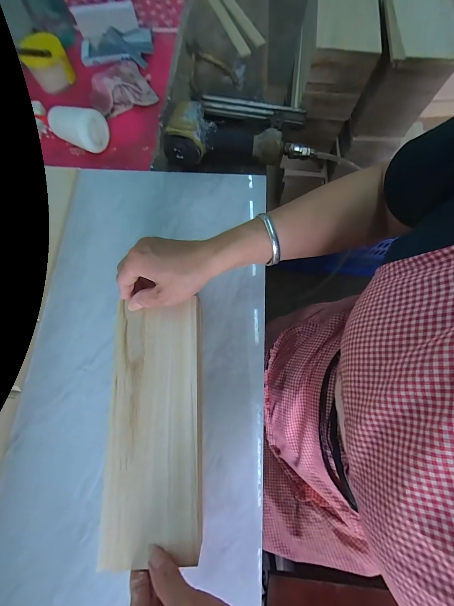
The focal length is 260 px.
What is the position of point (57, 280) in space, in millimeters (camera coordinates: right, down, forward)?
(-250, -34, 386)

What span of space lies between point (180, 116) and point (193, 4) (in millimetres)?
406

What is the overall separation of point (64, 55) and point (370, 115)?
605 mm

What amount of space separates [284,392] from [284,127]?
1.528 feet

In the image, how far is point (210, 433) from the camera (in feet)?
1.14

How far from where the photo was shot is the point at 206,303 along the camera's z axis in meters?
0.40

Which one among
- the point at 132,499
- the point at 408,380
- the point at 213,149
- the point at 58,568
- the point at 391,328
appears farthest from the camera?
the point at 213,149

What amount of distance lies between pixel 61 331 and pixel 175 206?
261 mm

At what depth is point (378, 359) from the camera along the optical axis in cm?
18.4

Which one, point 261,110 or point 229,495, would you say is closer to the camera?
point 229,495

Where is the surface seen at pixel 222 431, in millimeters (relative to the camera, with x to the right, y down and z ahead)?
(-6, 171, 349)

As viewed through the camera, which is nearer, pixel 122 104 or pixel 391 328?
pixel 391 328

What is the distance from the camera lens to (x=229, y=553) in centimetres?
31.3

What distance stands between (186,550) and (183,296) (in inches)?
10.14

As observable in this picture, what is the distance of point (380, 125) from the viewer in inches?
20.17

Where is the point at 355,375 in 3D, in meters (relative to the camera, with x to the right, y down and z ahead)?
(0.099, 0.056, 0.201)

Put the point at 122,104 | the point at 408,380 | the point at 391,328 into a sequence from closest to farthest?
the point at 408,380 < the point at 391,328 < the point at 122,104

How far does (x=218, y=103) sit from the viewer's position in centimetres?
48.5

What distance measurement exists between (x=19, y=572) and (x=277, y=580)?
1.412 feet

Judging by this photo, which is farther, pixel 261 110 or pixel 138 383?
pixel 261 110

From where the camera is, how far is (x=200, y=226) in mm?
431

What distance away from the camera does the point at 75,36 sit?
1.879ft

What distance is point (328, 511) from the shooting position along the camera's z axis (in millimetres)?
372
